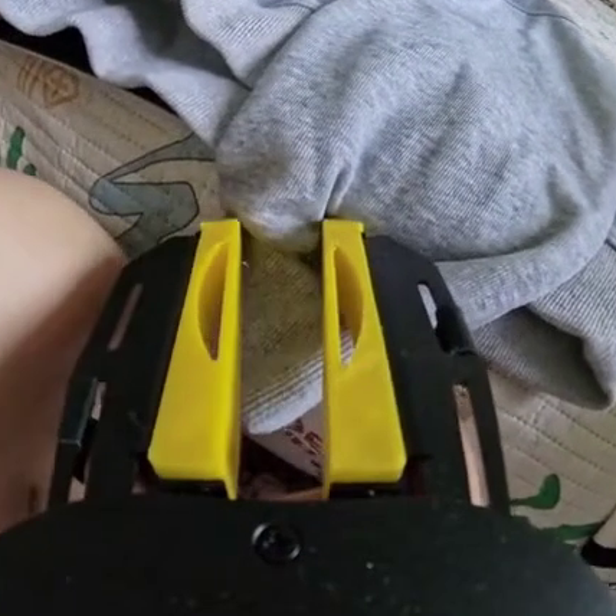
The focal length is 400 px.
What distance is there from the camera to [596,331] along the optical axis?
0.526 feet

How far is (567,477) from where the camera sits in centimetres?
19.8

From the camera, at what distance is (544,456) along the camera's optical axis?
0.198 m

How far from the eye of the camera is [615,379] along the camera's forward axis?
0.526 ft

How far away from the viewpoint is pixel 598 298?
0.553 ft

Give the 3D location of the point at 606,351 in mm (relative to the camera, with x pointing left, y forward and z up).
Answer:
(-138, 160, -26)

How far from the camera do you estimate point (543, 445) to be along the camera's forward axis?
196 millimetres

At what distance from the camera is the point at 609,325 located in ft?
0.537

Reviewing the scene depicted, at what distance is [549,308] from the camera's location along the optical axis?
164mm

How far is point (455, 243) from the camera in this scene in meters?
0.152
